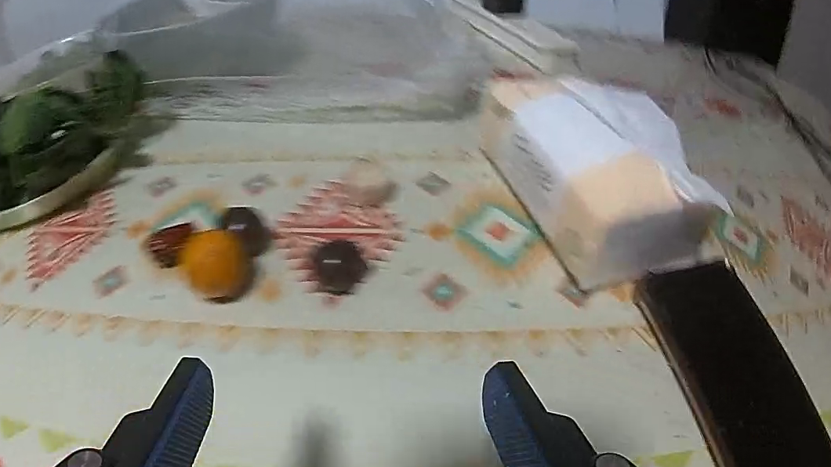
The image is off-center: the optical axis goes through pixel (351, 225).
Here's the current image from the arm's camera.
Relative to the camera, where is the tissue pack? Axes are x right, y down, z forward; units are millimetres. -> 122, -42, 217
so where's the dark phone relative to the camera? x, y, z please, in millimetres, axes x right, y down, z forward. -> 176, 44, 190
